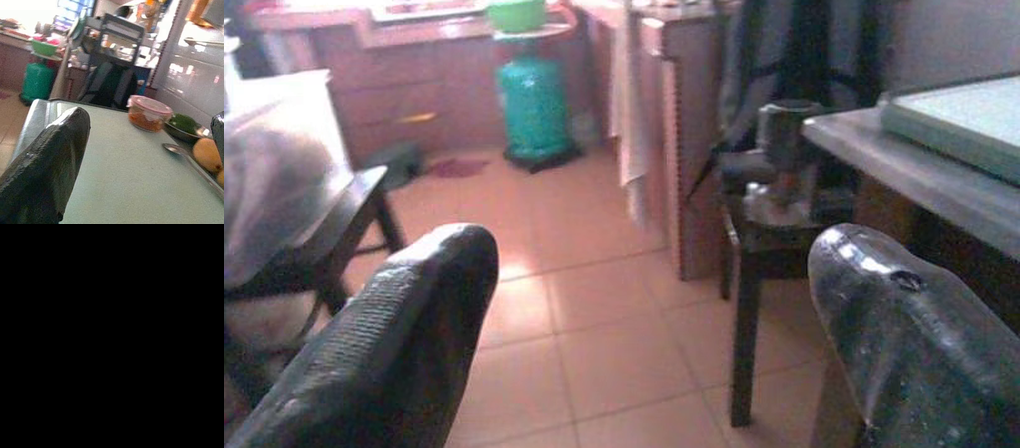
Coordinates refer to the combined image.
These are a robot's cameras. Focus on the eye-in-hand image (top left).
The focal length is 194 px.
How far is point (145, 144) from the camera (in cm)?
35.9
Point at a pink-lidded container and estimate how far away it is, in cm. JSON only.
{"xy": [147, 112], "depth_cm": 43.6}
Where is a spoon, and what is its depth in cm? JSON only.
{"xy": [197, 166], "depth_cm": 34.0}
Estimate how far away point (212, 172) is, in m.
0.352
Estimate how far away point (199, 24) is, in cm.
109.9
